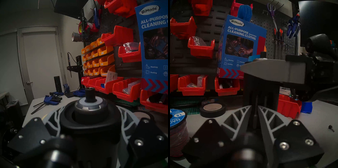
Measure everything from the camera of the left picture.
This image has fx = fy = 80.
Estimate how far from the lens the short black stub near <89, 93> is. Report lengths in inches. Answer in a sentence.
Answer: The short black stub near <89, 93> lies at roughly 3.3 in from the camera.
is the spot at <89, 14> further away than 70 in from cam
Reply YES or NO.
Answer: NO
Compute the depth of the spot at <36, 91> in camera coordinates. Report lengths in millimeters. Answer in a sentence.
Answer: The spot at <36, 91> sits 2202 mm from the camera.
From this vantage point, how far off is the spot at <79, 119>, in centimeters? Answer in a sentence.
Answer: Along the camera's viewing axis, the spot at <79, 119> is 7.9 cm out.
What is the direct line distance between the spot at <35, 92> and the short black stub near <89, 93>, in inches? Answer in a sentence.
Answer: Going straight from the spot at <35, 92> to the short black stub near <89, 93> covers 98.1 in.
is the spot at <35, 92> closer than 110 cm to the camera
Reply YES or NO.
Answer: NO
